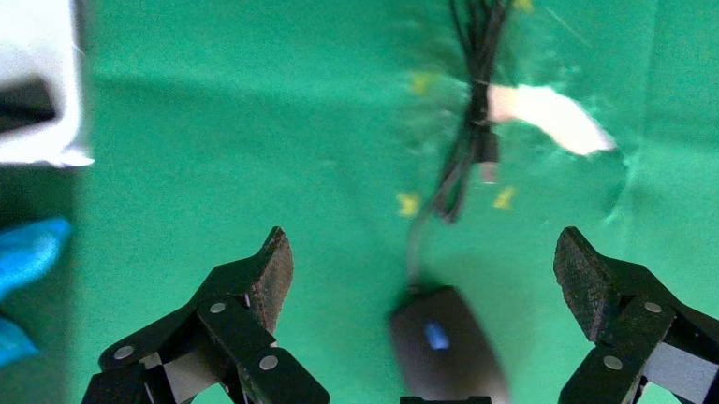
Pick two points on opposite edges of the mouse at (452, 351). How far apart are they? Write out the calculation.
Physical size ≈ 5.6 cm
Opposite edges: (402, 373), (486, 338)
Size in pixels = sqrt((486 - 402)^2 + (373 - 338)^2) = 91 px
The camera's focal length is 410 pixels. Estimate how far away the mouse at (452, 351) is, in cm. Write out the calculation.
Distance = focal length * physical size / size in pixels = 410 * 5.6 / 91 = 25.2 cm
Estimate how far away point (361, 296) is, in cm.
25.4
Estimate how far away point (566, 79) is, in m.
0.26
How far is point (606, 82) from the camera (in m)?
0.26
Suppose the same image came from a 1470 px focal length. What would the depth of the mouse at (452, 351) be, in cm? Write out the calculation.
Distance = focal length * physical size / size in pixels = 1470 * 5.6 / 91 = 90.5 cm
